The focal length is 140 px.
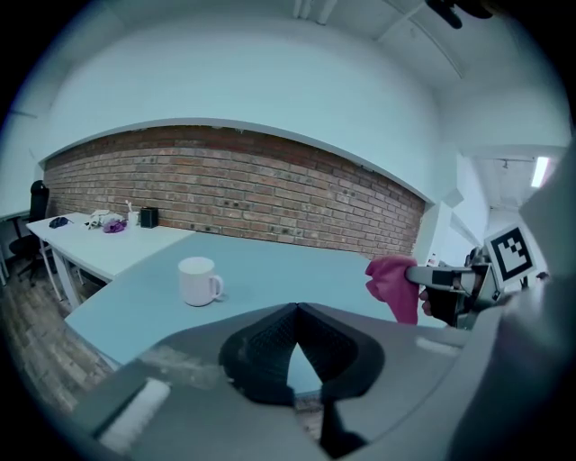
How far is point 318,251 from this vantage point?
873mm

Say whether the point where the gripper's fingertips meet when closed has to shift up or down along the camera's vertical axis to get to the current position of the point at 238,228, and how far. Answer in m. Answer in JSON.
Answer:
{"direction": "up", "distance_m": 0.099}

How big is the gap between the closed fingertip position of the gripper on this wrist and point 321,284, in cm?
41.0

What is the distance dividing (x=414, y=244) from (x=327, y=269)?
1314 millimetres

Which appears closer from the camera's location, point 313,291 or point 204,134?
point 313,291

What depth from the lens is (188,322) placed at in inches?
8.39

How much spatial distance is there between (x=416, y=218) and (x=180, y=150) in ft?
6.859

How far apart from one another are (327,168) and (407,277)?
0.847 m

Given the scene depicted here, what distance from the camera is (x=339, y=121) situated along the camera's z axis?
657 millimetres

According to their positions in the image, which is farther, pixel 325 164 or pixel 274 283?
pixel 325 164

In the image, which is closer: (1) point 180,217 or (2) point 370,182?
(1) point 180,217

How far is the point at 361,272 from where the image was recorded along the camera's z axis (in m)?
0.653

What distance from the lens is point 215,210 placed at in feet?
2.541

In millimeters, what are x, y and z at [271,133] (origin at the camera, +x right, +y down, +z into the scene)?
(-117, -594, 679)

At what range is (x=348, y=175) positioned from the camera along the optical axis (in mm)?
881

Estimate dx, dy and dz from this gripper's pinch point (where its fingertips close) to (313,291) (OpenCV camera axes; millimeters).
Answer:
(67, 134, 323)

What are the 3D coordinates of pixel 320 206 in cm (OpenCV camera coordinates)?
(20.0, -19.6, 89.8)

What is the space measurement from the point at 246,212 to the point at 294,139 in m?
0.537

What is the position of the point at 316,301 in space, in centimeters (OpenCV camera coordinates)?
(7.5, 19.8, 38.3)

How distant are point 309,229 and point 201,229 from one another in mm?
716

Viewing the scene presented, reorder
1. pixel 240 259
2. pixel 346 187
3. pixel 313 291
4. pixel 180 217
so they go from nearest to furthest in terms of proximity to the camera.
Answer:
pixel 313 291 → pixel 240 259 → pixel 180 217 → pixel 346 187

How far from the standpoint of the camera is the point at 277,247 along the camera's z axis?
0.809 meters

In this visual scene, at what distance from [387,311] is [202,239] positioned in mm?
907

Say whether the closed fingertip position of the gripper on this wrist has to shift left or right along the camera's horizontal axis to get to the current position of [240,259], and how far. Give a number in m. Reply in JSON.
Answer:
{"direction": "left", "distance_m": 0.222}

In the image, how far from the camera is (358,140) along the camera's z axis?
707 mm

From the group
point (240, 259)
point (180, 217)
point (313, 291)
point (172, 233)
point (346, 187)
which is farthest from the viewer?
point (346, 187)

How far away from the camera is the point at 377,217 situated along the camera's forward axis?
3.311 feet
